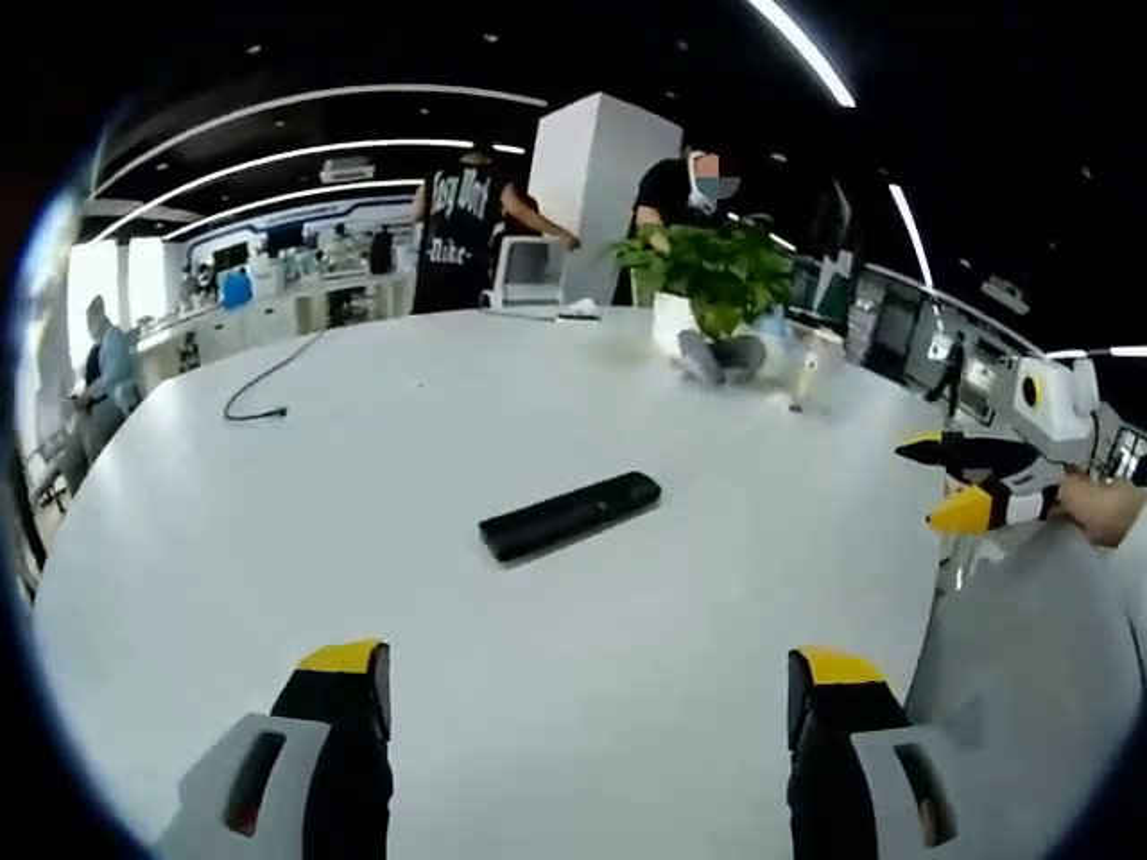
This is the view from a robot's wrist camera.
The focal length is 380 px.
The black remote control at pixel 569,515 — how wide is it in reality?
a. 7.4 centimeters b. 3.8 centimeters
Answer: b. 3.8 centimeters
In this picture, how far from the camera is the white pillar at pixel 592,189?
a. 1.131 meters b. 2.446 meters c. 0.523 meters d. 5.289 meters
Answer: b. 2.446 meters
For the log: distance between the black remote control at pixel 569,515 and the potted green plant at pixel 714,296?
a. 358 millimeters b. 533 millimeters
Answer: b. 533 millimeters
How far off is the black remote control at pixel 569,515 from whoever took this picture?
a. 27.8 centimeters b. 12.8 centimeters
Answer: a. 27.8 centimeters
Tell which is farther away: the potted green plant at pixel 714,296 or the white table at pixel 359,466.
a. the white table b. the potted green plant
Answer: b. the potted green plant
